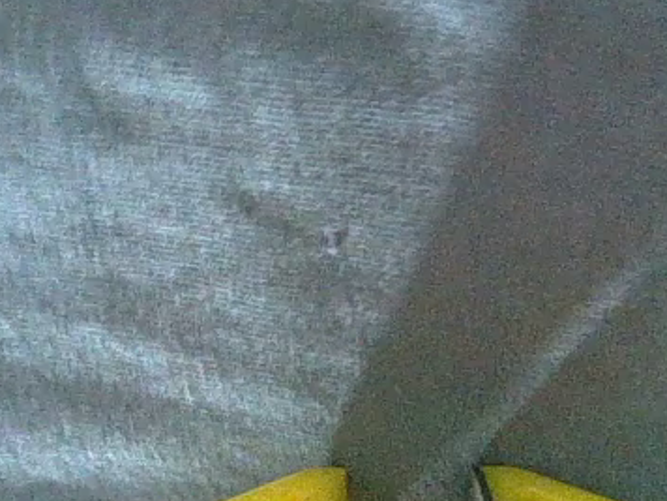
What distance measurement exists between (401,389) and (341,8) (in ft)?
0.140

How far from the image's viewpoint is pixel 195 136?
0.080 metres

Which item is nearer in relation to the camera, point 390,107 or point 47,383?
point 390,107

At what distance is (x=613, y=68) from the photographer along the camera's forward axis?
0.067m

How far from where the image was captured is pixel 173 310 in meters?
0.090

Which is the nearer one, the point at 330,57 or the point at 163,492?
the point at 330,57

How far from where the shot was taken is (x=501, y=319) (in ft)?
0.262

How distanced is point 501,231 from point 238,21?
0.034 metres

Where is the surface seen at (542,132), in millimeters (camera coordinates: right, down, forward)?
(21, -12, 71)

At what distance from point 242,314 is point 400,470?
27 mm

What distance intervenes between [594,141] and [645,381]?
28mm

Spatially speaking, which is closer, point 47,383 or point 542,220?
point 542,220

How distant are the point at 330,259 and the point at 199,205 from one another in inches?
0.62

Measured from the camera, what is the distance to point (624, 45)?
0.066 m

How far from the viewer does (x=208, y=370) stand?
92 mm

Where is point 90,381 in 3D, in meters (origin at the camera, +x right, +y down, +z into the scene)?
(-0.030, 0.016, 0.096)

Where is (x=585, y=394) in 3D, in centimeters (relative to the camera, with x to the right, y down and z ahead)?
(2.9, 1.6, 8.1)

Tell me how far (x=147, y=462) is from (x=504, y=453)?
47 mm

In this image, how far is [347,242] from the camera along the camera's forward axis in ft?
0.266

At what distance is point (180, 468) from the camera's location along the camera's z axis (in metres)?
0.099

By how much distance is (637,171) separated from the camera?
7.1 centimetres
